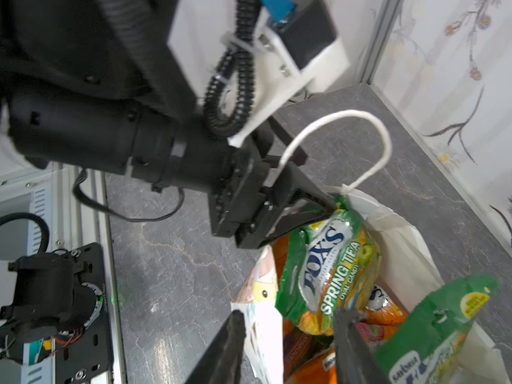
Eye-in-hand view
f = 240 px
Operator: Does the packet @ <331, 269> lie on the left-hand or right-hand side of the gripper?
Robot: Right.
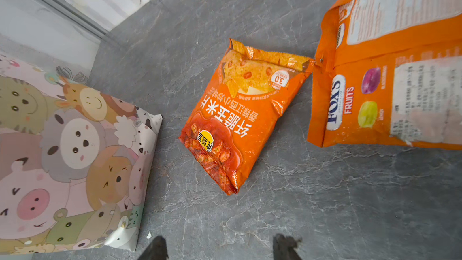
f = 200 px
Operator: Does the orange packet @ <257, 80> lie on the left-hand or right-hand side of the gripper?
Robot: Right.
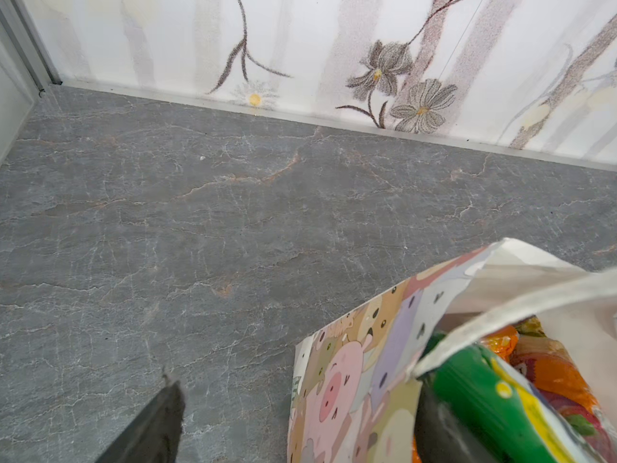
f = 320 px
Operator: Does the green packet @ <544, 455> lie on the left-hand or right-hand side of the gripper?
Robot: Right.
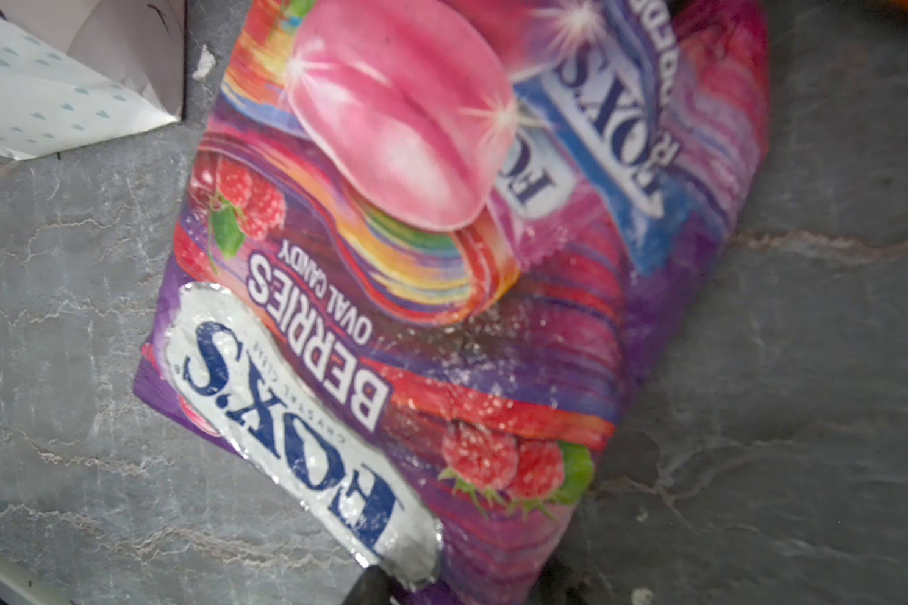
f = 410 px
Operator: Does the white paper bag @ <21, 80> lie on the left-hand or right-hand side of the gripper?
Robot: Left.
